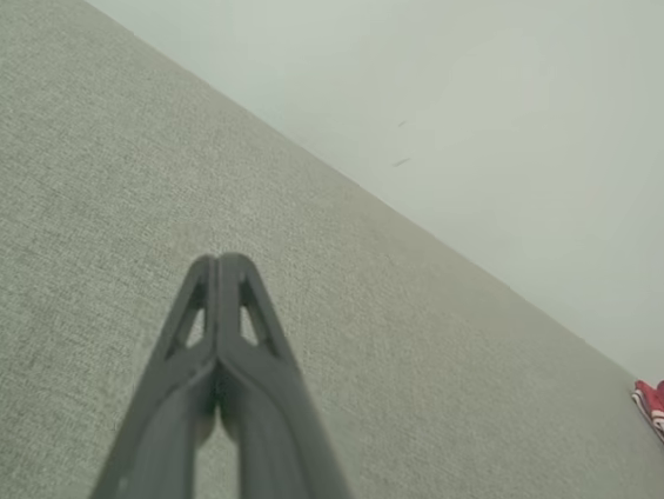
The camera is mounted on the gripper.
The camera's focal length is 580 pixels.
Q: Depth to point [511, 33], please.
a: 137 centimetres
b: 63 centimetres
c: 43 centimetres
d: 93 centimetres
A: b: 63 centimetres
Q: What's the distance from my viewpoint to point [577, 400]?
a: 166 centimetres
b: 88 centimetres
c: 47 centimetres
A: c: 47 centimetres
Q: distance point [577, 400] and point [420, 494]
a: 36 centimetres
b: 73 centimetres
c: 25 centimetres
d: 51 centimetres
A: c: 25 centimetres
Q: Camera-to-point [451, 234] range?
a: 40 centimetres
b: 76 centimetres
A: b: 76 centimetres
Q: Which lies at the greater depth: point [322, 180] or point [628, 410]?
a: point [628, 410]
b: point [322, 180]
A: a: point [628, 410]
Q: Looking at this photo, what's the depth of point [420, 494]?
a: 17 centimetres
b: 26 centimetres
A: b: 26 centimetres
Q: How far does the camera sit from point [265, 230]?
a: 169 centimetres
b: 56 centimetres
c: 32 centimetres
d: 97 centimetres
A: c: 32 centimetres
